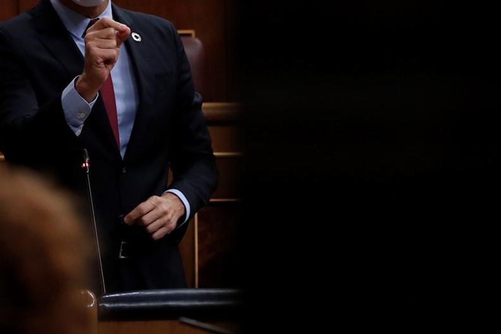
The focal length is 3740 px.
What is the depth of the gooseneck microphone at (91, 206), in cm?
735.6
